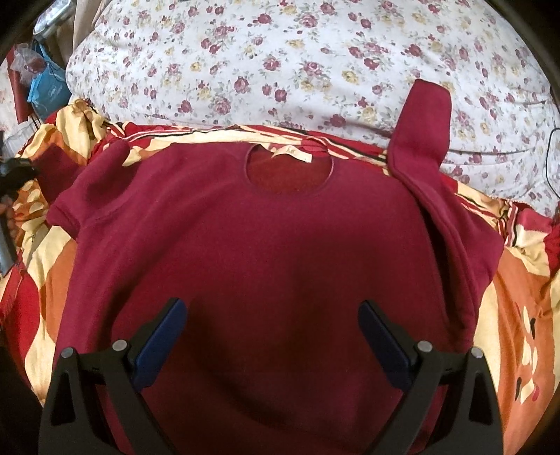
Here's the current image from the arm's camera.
<question>Estimate the distance that separates the white floral quilt at (280, 60) and the point at (368, 333).</question>
<answer>35.6cm</answer>
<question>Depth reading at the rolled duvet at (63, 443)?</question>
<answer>Not found</answer>
